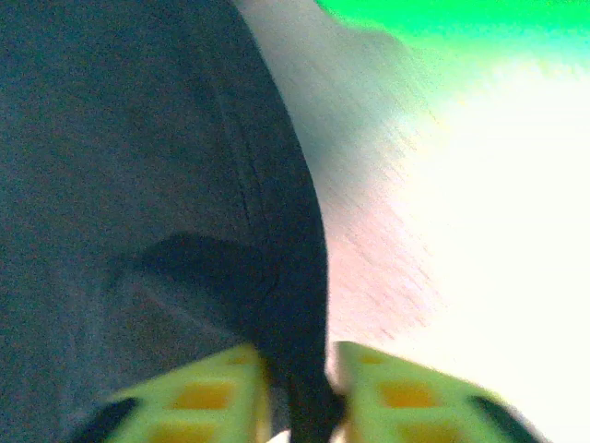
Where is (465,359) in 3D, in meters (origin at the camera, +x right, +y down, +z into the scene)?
(0.128, 0.102, 0.271)

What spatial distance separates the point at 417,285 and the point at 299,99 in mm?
220

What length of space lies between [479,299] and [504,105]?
0.149m

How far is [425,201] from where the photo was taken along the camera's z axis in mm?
299

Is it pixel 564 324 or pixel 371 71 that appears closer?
pixel 564 324

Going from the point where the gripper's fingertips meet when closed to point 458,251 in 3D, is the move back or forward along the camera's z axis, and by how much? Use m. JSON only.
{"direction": "forward", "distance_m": 0.188}

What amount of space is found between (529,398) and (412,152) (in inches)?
7.94

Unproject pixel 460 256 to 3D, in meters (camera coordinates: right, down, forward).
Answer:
(0.128, 0.024, 0.280)

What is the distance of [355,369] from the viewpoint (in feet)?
0.239

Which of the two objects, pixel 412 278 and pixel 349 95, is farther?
pixel 349 95

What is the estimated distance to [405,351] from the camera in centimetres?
29.5

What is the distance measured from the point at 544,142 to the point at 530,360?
0.509 feet

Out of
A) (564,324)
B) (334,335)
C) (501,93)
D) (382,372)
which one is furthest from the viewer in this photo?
(334,335)

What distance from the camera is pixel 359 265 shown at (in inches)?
12.72

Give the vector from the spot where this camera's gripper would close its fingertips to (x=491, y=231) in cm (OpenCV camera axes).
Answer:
(14.6, -3.0, 17.7)

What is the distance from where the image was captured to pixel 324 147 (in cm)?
35.5

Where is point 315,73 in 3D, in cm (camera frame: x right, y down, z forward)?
(2.0, -15.5, 36.9)

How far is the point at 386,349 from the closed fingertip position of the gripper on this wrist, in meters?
0.234

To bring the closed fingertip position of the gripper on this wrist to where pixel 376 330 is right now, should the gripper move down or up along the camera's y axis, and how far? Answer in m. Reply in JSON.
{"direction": "down", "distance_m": 0.056}

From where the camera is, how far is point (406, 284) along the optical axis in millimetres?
300

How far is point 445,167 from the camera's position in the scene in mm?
293

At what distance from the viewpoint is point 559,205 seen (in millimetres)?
250

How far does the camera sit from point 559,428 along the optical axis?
0.780 ft

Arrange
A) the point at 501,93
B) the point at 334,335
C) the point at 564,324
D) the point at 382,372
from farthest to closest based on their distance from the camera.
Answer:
1. the point at 334,335
2. the point at 501,93
3. the point at 564,324
4. the point at 382,372

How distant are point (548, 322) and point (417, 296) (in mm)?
89

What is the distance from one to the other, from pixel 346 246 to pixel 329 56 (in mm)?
192
